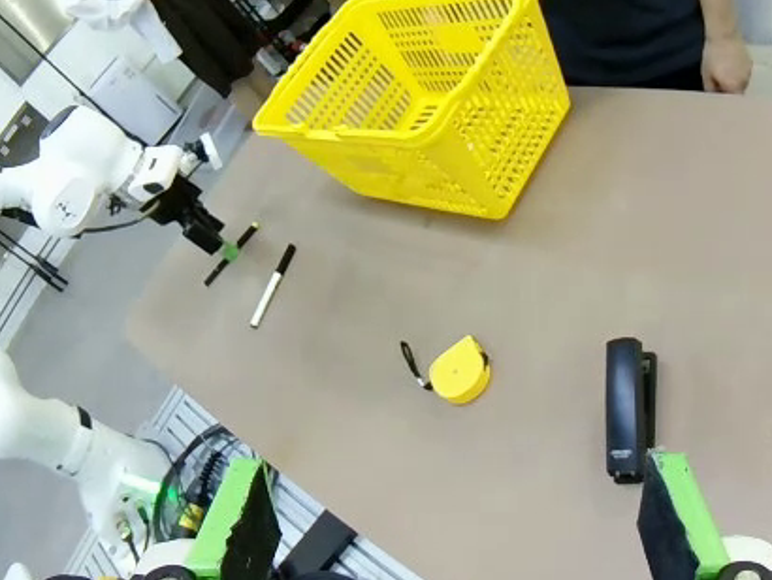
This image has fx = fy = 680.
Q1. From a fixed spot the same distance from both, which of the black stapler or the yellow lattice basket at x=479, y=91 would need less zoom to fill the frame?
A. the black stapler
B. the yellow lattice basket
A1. B. the yellow lattice basket

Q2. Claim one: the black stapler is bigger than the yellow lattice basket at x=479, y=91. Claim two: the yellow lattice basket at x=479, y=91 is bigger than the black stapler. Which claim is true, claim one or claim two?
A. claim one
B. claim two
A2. B. claim two

